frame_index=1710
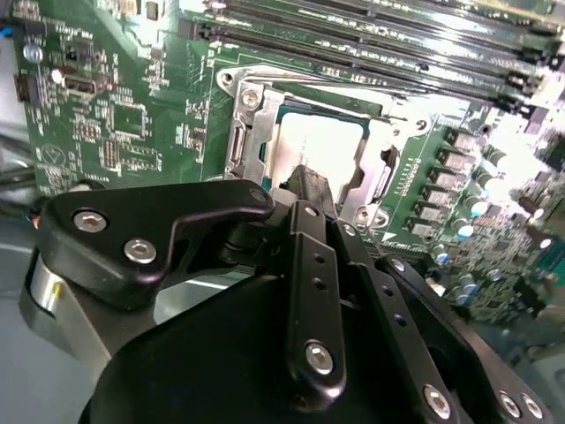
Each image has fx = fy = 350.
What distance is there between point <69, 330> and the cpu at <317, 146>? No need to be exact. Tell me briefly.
Approximately 0.13 m.
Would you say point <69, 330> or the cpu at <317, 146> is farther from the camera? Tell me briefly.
Farther: the cpu at <317, 146>
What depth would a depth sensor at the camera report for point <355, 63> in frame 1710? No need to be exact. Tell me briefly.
It's about 0.15 m away.
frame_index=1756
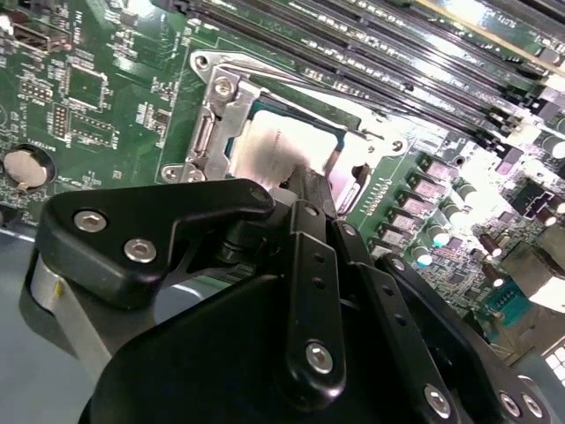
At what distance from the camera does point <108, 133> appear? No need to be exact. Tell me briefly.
It's about 0.17 m away.
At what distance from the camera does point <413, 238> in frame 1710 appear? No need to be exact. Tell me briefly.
Point <413, 238> in frame 1710 sits about 0.20 m away.
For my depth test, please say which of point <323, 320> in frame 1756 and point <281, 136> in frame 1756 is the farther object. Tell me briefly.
Point <281, 136> in frame 1756 is farther.
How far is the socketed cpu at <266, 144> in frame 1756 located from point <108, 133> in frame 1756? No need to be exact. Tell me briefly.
Roughly 0.08 m in a straight line.
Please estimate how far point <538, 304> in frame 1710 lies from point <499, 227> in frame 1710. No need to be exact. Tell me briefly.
0.05 m
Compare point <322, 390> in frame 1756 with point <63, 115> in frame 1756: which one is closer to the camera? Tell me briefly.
Point <322, 390> in frame 1756, it seems.
